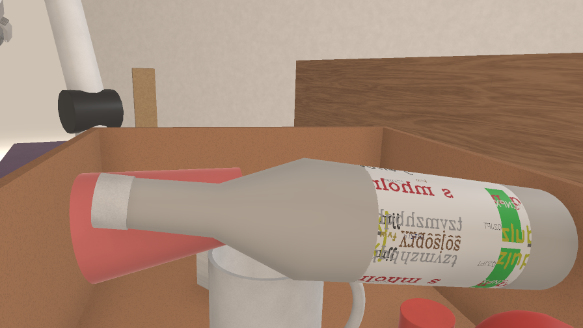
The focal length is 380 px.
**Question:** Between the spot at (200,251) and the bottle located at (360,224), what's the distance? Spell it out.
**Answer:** five inches

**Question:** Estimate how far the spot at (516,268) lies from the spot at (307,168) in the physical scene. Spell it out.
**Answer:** six inches

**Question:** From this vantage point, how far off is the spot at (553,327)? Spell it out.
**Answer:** seven inches

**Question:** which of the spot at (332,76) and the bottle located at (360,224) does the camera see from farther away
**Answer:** the spot at (332,76)

